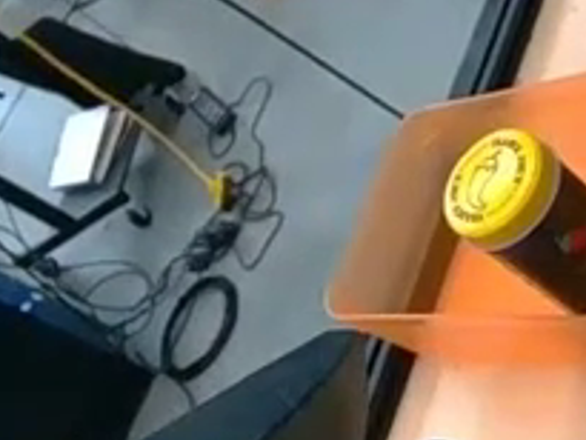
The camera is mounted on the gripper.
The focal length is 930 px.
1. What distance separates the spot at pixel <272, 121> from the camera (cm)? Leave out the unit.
283.4
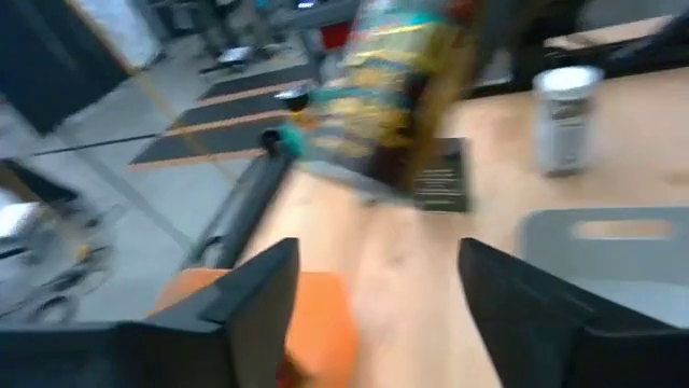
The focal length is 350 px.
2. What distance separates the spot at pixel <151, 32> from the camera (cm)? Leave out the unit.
496.5
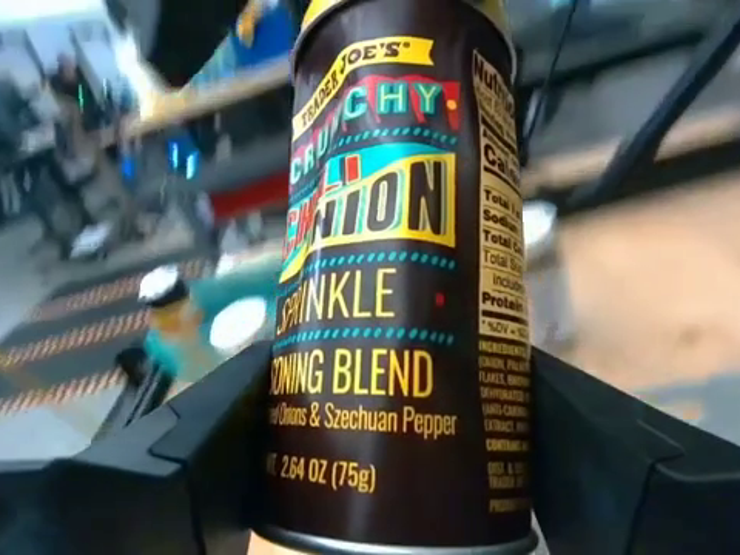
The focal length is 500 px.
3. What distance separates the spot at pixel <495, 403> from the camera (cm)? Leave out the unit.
7.8
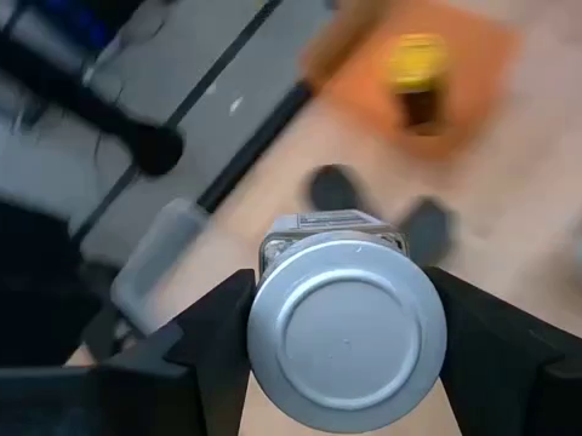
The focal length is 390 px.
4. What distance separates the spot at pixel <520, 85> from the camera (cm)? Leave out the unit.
38.7
